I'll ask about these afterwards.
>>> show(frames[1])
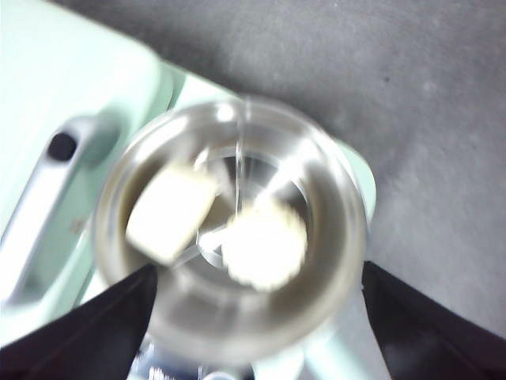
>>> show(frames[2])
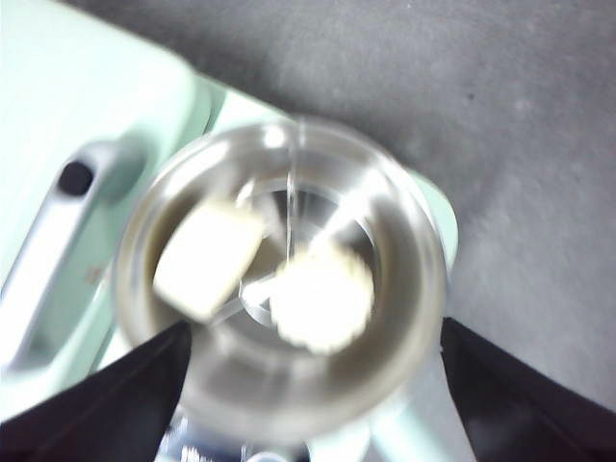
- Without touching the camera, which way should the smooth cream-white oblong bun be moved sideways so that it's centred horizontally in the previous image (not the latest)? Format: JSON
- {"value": "right"}
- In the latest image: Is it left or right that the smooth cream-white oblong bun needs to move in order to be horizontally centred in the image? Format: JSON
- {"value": "right"}
